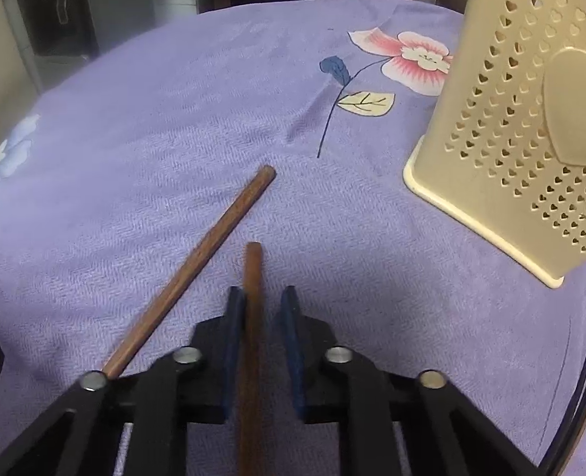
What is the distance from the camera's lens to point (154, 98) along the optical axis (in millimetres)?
195

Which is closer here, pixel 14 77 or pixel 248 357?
pixel 248 357

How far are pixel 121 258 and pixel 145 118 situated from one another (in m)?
0.11

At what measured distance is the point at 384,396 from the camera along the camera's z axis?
0.217 ft

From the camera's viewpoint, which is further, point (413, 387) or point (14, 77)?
point (14, 77)

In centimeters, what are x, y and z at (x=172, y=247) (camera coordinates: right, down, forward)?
(-5.6, 0.5, 13.8)

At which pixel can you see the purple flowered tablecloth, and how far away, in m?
(170, 104), 0.192 m

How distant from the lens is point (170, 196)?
15.2 cm

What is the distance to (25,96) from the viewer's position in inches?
25.04

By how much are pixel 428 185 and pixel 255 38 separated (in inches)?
8.52

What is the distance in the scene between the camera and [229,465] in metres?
0.09

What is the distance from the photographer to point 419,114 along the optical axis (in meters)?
0.21

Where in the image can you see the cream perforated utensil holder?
(563, 104)

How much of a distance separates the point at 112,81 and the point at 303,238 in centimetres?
21.9

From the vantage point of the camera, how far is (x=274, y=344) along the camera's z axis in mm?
121

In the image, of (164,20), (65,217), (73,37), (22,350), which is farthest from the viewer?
(164,20)

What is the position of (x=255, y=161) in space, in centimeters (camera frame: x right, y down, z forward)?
(-2.1, -4.3, 16.8)

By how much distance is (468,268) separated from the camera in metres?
0.15
